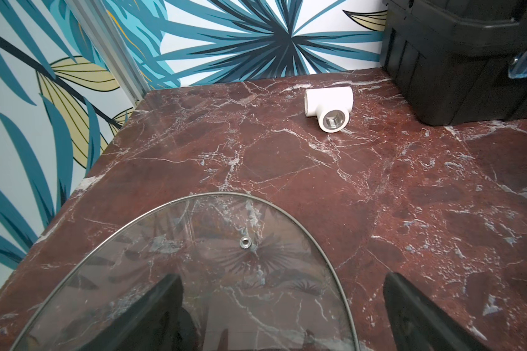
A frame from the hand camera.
Input: I want to know the distance between the gripper fingertips and the black toolbox at (463, 23).
A: 72.6 centimetres
B: 24.8 centimetres
C: 42.4 centimetres
Output: B
